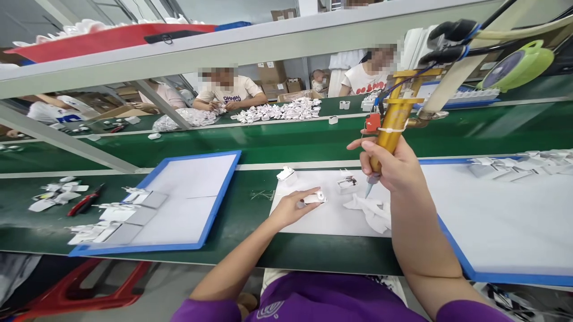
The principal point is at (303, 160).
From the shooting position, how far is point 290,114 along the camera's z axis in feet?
2.819

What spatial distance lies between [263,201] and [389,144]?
400 mm

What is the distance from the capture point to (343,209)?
1.262 ft

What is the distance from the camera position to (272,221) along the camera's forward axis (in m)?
0.302

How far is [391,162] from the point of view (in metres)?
0.184

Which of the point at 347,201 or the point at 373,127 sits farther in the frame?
the point at 347,201

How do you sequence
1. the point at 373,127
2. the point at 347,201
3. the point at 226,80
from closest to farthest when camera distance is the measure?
the point at 373,127
the point at 347,201
the point at 226,80

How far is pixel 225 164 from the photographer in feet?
1.857

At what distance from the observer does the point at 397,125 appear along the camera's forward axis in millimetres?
178

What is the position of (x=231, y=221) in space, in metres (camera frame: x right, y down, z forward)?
(-0.206, 0.234, 0.418)

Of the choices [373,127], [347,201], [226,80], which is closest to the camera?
[373,127]

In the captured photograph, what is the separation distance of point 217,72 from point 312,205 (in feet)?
3.799

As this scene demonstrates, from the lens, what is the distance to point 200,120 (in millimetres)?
939

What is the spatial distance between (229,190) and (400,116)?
542 millimetres

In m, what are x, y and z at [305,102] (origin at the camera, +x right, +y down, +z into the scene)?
(0.017, -0.507, 0.962)

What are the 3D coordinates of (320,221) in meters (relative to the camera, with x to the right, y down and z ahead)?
(0.043, 0.204, 0.365)

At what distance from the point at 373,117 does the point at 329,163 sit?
36.6cm

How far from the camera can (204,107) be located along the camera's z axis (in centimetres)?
102.3

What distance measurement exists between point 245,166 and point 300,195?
13.02 inches

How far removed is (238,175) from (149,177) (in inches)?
14.86

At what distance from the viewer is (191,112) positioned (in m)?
1.017
